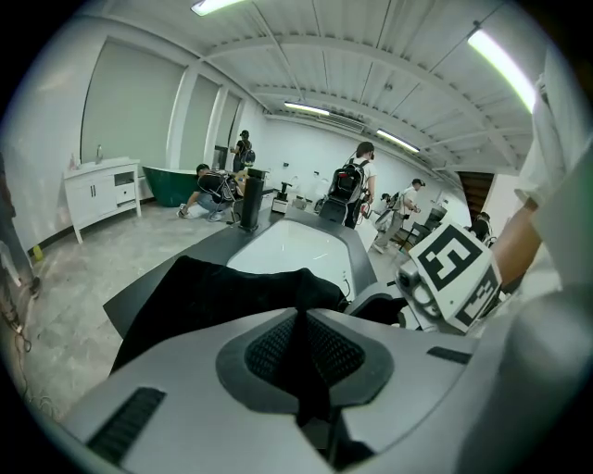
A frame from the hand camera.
the surface at (382, 255) depth from viewpoint: 2.62 meters
the surface at (350, 255) depth from viewpoint: 0.48 meters
the surface at (318, 193) depth from viewpoint: 4.24 meters
the surface at (306, 178) depth from viewpoint: 4.38 meters
